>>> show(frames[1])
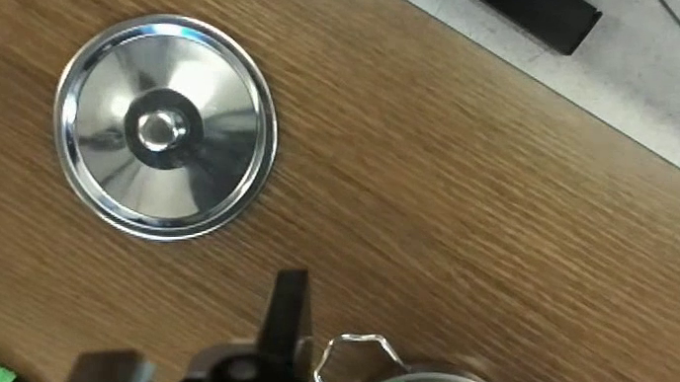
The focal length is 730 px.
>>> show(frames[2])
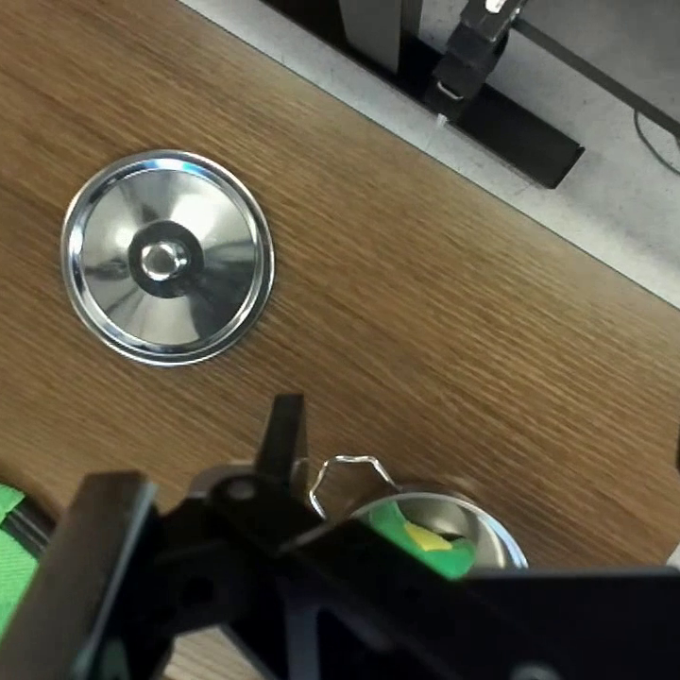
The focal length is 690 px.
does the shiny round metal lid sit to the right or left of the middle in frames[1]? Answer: left
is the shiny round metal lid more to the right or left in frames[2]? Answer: left
